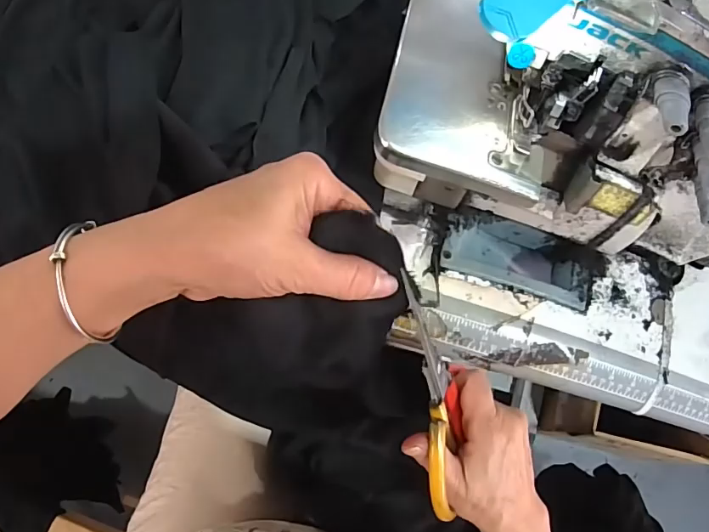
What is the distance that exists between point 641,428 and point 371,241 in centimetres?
83.8

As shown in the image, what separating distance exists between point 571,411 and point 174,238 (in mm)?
910

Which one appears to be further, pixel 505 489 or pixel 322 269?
pixel 505 489

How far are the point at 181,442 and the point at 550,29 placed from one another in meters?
0.493

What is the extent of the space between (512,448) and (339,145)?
265 mm

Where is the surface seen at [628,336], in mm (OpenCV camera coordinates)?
(248, 53, 418)

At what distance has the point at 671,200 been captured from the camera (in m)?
0.363

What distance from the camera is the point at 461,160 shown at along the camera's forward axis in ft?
1.109

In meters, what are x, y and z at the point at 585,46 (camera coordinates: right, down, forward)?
(0.138, -0.133, 0.268)

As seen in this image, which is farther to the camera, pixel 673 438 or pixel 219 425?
pixel 673 438

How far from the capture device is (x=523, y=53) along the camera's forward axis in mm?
285

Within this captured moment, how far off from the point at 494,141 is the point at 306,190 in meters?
0.165

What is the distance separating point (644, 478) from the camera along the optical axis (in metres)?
1.175

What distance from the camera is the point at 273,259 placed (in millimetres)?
223

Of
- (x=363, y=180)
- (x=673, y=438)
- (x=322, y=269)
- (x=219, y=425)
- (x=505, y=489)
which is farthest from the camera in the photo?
(x=673, y=438)

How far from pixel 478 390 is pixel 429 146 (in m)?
0.162

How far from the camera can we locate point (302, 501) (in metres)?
0.493

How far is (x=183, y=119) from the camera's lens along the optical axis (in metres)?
0.361

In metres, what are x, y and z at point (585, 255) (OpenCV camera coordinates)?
(0.203, -0.015, 0.428)

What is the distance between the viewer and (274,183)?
0.229 meters

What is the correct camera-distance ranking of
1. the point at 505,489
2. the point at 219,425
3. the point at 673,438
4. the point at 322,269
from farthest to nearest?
the point at 673,438 → the point at 219,425 → the point at 505,489 → the point at 322,269

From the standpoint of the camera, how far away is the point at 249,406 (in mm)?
506
